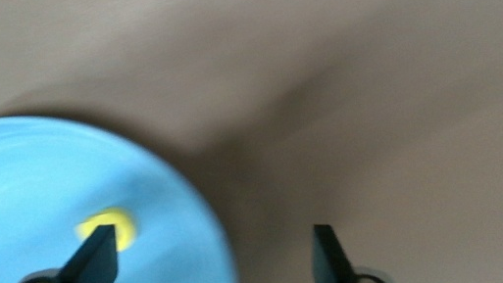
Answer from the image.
gap between jaw tips and the blue plate at x=11, y=184 (mm)? Tell me briefly.
Measured at the fingertips, my distance to the blue plate at x=11, y=184 is 117 mm.
